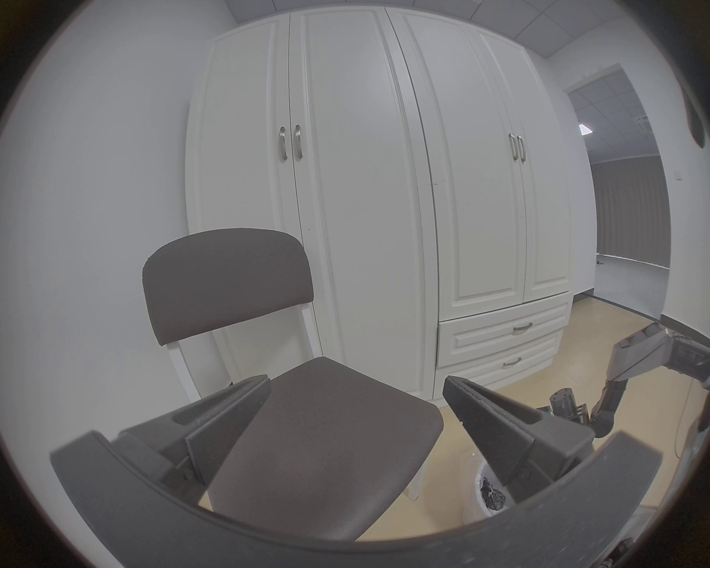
Seen from the camera, pixel (389, 138) lies at a depth of 19 inches.
Of pixel (259, 348) and pixel (450, 388), the shallower in depth is pixel (450, 388).
The range from the camera to pixel (396, 310) is 24 inches.
The real-world distance between pixel (396, 310) and pixel (259, 348) is approximately 19 inches.
The distance of pixel (389, 138) from pixel (450, 388) is about 25 inches.
The scene depth at pixel (388, 306) is 23 inches.
